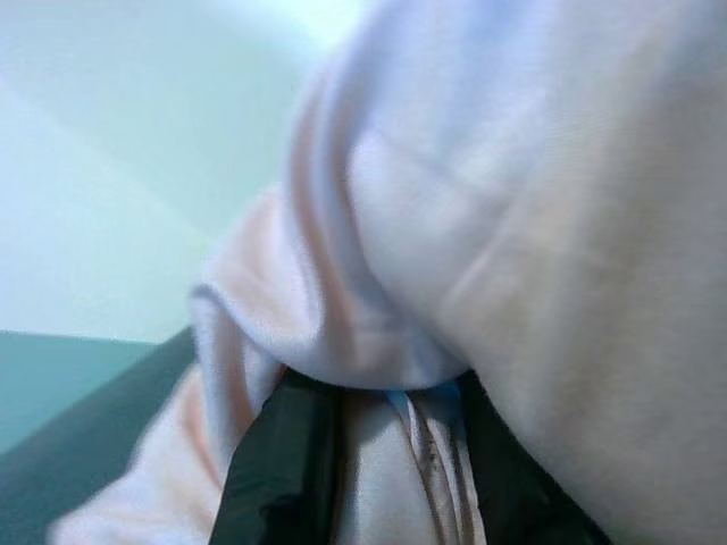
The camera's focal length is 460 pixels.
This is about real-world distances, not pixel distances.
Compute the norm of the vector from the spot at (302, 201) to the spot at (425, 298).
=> approx 2.6 cm
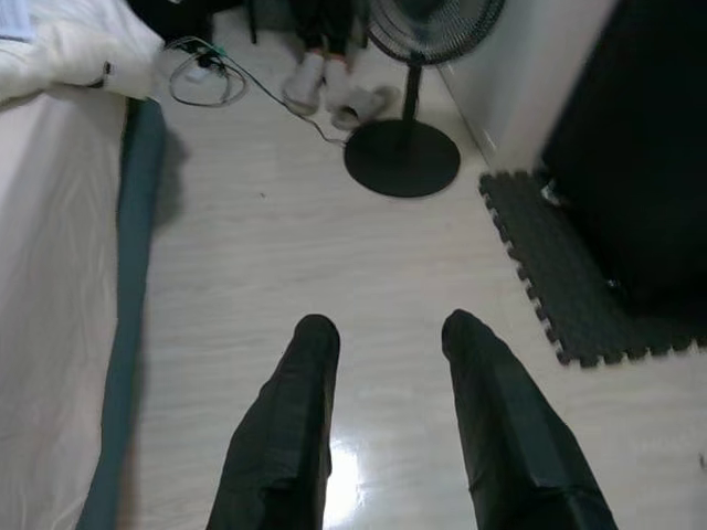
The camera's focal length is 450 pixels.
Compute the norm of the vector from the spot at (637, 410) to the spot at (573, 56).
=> approx 71.6 cm
